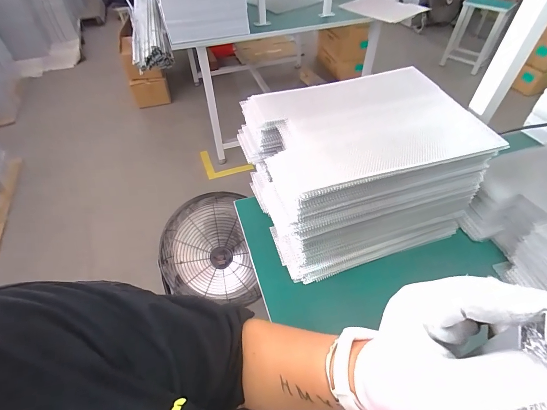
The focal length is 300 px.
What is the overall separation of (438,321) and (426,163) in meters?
0.301

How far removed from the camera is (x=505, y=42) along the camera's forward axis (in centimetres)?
43.7

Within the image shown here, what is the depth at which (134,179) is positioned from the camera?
2.036 metres

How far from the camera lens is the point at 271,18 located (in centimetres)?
153.1

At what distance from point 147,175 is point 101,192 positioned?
0.990 ft

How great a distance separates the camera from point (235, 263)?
1115mm

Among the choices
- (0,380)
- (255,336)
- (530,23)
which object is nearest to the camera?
(0,380)

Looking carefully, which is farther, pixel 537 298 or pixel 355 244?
pixel 355 244

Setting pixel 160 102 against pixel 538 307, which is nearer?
pixel 538 307

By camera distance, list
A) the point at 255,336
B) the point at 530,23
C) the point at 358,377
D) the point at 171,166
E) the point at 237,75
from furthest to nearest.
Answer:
the point at 237,75, the point at 171,166, the point at 530,23, the point at 255,336, the point at 358,377

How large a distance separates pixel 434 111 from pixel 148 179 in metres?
1.901

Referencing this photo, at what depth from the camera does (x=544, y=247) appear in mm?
472

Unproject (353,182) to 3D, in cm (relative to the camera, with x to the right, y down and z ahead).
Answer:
(10.6, -3.1, 40.4)

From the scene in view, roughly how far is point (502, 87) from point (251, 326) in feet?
1.688

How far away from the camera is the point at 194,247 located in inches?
43.11

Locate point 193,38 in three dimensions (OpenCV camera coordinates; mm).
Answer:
(-337, -701, 1270)

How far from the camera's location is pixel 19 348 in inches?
7.33

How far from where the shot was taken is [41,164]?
1.921m

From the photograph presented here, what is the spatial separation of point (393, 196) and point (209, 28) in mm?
1189

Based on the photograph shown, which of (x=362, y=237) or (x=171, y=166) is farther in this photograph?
(x=171, y=166)

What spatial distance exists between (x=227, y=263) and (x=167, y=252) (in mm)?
214

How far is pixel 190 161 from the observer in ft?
6.739

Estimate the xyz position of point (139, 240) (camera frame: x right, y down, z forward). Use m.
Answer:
(-0.843, 0.226, 1.906)
